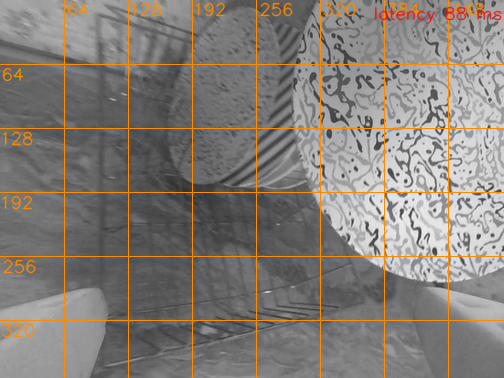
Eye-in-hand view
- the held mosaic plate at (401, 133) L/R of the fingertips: right
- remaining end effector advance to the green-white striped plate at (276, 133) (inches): 13.7
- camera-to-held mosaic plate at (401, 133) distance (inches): 8.5
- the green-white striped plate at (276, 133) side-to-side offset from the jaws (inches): 0.9 right
